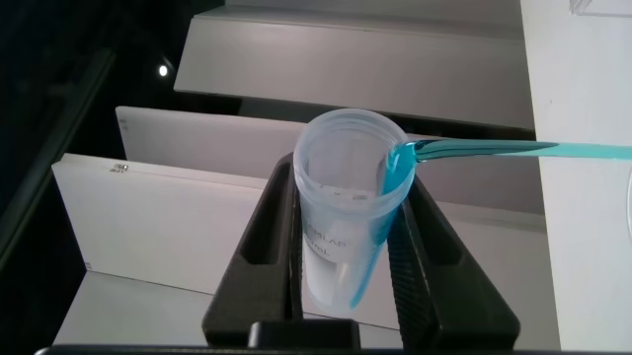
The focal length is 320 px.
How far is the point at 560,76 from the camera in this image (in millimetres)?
319

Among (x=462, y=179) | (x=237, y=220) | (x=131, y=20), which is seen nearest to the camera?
(x=237, y=220)

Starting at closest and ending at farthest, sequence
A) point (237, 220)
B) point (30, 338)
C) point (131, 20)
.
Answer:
point (237, 220) → point (30, 338) → point (131, 20)

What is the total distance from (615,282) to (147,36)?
9.981 ft

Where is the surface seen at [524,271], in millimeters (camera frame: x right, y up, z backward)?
(538, -239, -792)

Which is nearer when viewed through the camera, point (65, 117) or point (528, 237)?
point (528, 237)

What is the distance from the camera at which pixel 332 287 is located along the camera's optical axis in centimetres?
12.9

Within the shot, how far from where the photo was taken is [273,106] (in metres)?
1.498

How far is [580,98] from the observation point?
0.940ft

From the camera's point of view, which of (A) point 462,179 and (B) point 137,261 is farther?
(B) point 137,261

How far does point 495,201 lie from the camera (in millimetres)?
999

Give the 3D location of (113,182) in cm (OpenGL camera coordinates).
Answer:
(-55.3, -1.8, -88.9)

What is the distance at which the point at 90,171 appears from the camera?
2.879 ft

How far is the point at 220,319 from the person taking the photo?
0.066 m

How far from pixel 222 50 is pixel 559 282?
5.037 ft

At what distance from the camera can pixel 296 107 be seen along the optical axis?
148.6cm

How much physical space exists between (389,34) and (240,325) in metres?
1.612

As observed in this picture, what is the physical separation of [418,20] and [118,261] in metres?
1.821

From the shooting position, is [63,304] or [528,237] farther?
[63,304]

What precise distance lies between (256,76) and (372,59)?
54.1 centimetres

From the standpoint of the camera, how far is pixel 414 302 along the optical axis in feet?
0.263

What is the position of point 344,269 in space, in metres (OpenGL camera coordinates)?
(0.012, -0.034, -0.116)

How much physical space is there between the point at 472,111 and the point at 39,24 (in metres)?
2.506
